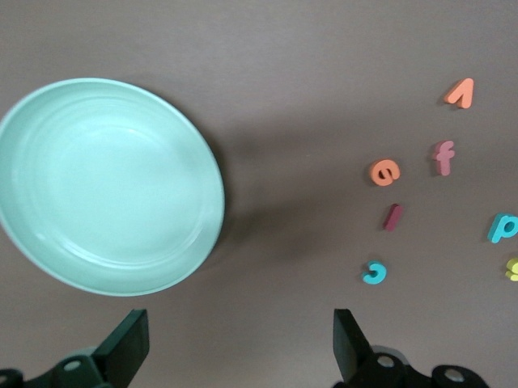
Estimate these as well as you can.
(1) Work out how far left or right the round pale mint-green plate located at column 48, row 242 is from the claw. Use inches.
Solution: 7.4 to the left
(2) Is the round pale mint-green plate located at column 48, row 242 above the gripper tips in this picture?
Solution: Yes.
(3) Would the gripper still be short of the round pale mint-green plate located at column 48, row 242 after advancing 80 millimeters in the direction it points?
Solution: Yes.
